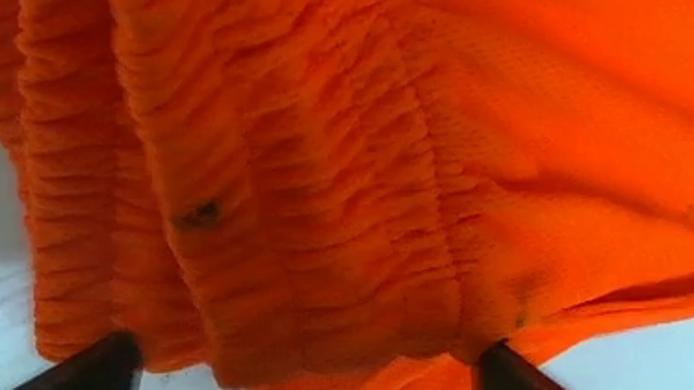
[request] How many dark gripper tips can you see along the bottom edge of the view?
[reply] Two dark gripper tips are visible.
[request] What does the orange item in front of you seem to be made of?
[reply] Soft fabric
[request] how far till the fingertips are even with the gathered waistband at (x=277, y=127)
Use centimeters.
[reply] 0.7 centimeters
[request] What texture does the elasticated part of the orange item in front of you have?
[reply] Gathered, with wrinkled ridges
